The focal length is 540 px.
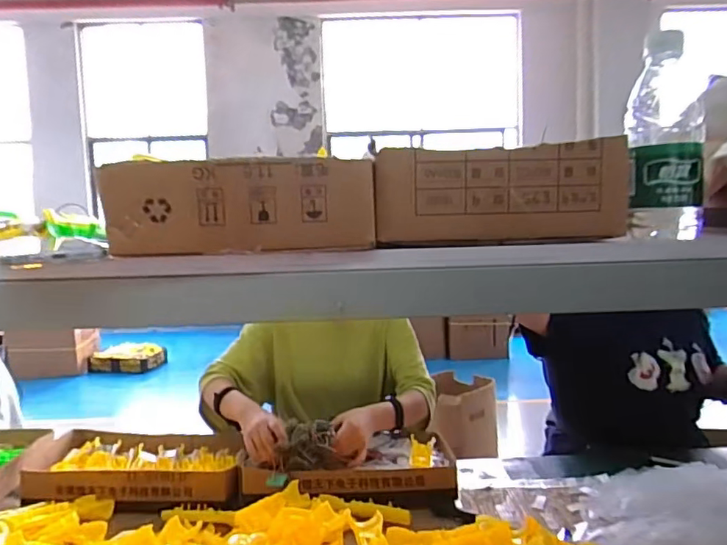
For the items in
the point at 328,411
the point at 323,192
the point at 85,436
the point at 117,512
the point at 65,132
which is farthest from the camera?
the point at 328,411

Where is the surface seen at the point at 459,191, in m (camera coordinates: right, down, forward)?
(0.077, -0.066, 0.430)

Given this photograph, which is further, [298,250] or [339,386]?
[339,386]

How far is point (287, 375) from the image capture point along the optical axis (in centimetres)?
130.7

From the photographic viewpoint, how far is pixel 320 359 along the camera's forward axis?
132.6 centimetres

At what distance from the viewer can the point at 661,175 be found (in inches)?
17.52

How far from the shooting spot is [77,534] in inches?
33.97

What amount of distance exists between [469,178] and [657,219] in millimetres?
171

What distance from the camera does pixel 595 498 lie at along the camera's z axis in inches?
39.39

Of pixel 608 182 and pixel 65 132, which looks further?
pixel 65 132

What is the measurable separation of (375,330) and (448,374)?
111.6 centimetres

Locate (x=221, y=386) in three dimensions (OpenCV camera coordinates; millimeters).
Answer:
(-316, 254, 1192)

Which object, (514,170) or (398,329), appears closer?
(514,170)

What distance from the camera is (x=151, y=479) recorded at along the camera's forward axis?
1014mm

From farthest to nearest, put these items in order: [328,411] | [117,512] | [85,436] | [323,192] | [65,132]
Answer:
[328,411] → [85,436] → [117,512] → [65,132] → [323,192]

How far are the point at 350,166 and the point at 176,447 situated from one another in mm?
966

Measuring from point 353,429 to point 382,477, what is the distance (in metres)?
0.102

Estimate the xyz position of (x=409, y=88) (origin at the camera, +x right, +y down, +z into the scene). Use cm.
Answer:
(8.2, -32.5, 93.8)

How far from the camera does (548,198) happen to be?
43.4cm

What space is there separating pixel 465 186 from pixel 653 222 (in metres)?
0.170

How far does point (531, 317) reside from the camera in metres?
1.128

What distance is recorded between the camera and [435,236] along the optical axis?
0.433 metres

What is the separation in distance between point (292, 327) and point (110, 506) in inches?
20.57
